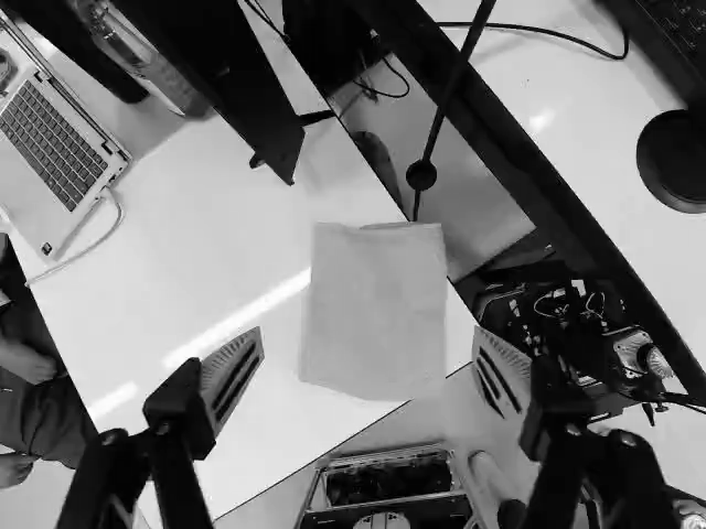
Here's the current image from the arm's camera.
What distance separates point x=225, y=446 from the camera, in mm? 386 millimetres
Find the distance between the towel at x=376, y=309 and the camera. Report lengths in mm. 367 millimetres
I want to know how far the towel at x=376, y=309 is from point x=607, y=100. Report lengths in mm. 309 millimetres
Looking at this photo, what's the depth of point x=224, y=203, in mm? 409 millimetres
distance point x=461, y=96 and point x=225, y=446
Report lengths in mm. 576 millimetres
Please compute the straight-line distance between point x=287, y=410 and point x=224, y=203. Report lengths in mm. 329 millimetres
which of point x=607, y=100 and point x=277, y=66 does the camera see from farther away point x=277, y=66
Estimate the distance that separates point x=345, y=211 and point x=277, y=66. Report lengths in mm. 264 millimetres
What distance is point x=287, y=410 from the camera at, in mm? 383 millimetres
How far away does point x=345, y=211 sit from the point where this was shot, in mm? 393 millimetres
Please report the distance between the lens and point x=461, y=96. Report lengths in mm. 315 millimetres
